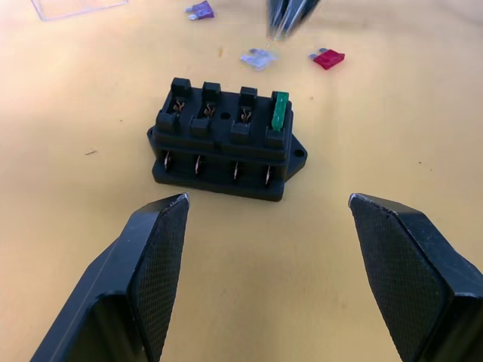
What does the black fuse box at pixel (219, 141) measure lengthwise (cm)?
Maybe 7.9 cm.
The black fuse box at pixel (219, 141) width (cm)?
About 5.0 cm across.
which one is more distant the red fuse at pixel (329, 58) or the black fuse box at pixel (219, 141)
I think the red fuse.
need distance the purple fuse at pixel (201, 10) to the black fuse box at pixel (219, 141)
(Unit: cm)
The distance is about 15.6 cm.
